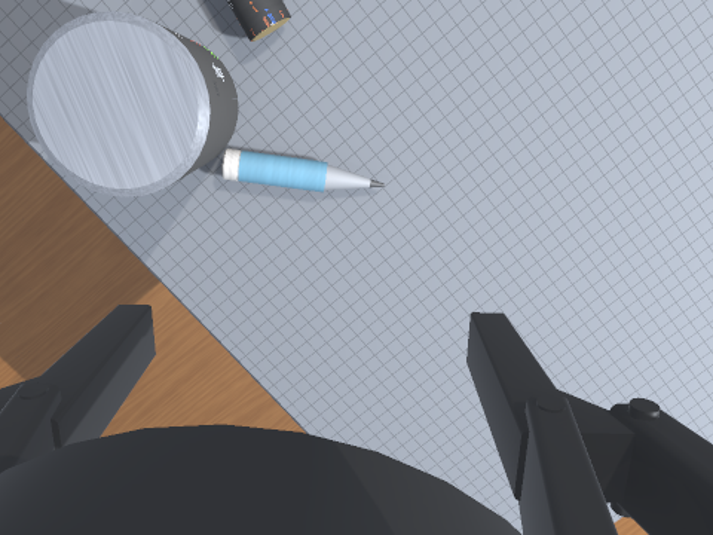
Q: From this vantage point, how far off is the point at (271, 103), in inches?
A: 14.3 in.
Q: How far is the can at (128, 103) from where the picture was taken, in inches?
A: 9.9 in.
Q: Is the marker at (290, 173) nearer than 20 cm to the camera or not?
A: No.
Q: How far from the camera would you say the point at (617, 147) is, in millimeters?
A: 382 mm.
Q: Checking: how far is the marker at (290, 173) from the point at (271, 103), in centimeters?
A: 4.3 cm.
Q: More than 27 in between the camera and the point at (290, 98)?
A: No.
